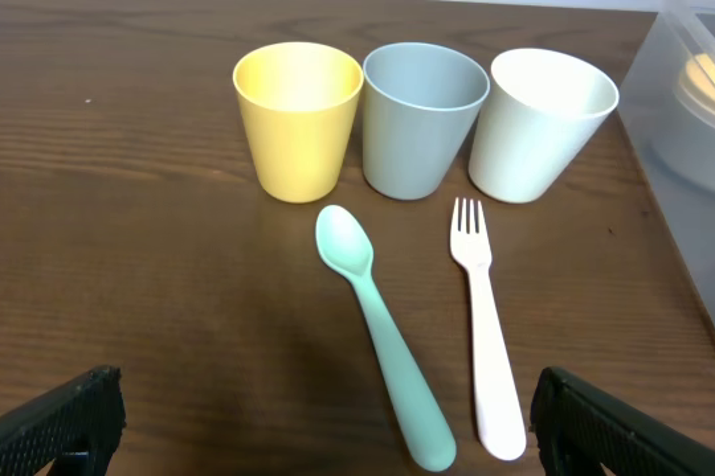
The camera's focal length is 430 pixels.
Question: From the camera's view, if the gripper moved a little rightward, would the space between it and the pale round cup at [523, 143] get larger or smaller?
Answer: smaller

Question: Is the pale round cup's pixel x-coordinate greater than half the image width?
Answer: yes

